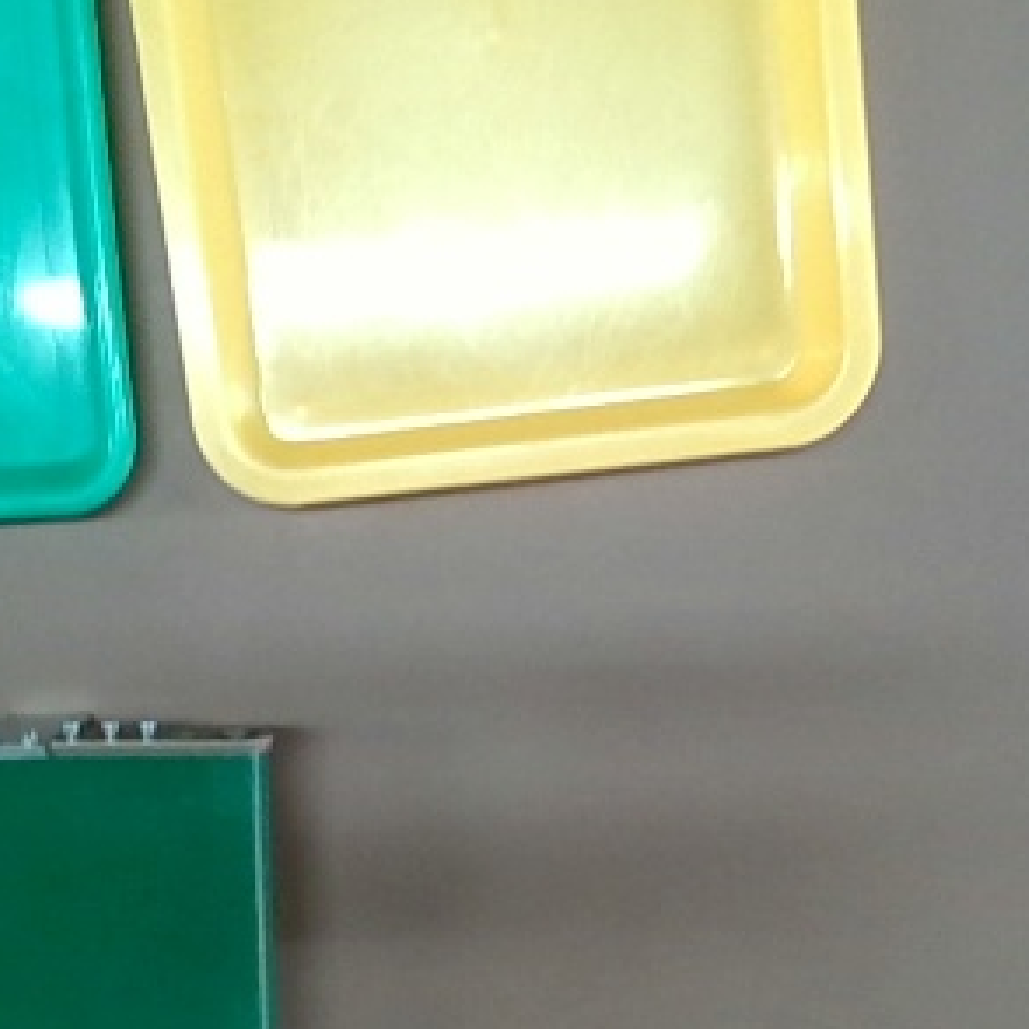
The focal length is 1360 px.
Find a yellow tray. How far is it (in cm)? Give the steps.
Position in the image: (502, 75)
Endpoints: (160, 161), (862, 107)
Apparent span = sqrt((862 - 160)^2 + (161 - 107)^2) = 704 px
True span: about 27.0 cm
Distance = focal length * true span / apparent span = 1360 * 27.0 / 704 = 52.2 cm
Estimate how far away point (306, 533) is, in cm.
55.4
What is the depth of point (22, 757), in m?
0.505
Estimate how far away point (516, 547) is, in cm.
55.4
